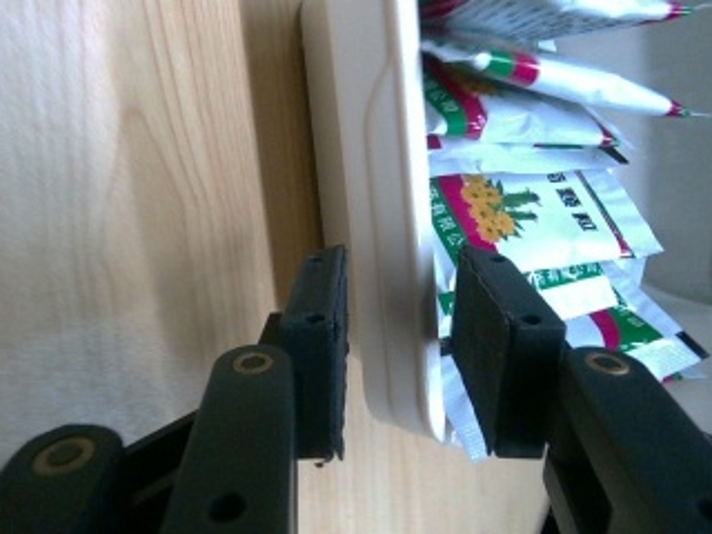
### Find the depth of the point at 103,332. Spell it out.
four inches

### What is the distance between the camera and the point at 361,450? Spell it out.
eight inches

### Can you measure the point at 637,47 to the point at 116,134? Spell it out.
eight inches

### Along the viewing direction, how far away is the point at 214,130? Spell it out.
five inches

